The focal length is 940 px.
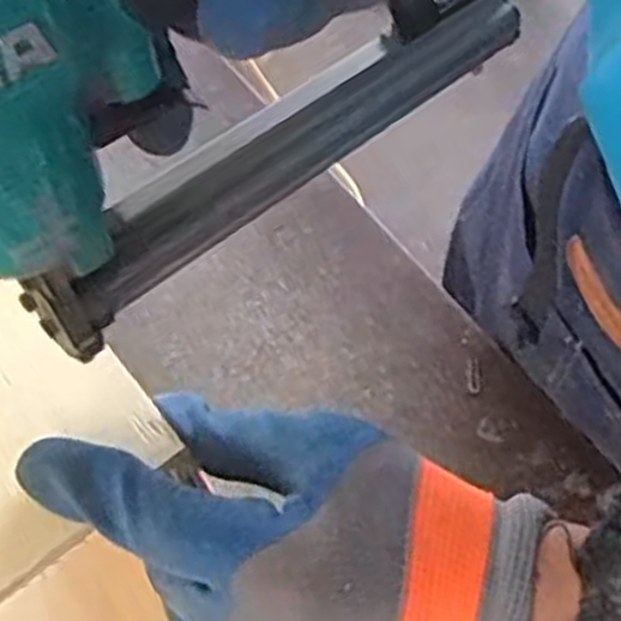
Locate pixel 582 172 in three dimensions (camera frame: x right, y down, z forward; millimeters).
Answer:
(112, -57, 377)

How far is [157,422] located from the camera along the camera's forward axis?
337mm

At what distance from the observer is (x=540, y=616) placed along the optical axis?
0.993ft

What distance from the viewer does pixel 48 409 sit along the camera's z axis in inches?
13.47

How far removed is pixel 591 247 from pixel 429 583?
163 millimetres

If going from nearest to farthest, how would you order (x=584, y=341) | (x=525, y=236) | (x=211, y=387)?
1. (x=584, y=341)
2. (x=525, y=236)
3. (x=211, y=387)

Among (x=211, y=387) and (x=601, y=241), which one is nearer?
(x=601, y=241)

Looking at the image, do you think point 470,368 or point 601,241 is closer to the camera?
point 601,241

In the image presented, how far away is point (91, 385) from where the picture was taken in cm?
34.2

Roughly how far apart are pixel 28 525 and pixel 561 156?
0.25 metres

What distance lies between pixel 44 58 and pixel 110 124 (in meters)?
0.05

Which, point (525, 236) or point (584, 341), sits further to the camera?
point (525, 236)

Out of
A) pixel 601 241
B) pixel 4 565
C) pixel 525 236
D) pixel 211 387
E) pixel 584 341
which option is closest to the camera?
pixel 4 565

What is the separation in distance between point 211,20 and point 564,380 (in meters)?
0.31

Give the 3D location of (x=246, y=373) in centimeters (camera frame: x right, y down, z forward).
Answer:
(-3.7, 3.6, 56.3)

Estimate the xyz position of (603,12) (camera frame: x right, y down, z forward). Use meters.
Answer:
(0.112, -0.114, 0.345)

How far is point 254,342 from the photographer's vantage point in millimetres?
572

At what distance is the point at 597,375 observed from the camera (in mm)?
444

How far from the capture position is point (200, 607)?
0.973 feet

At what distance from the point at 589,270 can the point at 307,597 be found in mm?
194

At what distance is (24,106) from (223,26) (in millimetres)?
58

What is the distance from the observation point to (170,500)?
0.30 metres

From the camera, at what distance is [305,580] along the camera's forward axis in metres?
0.28
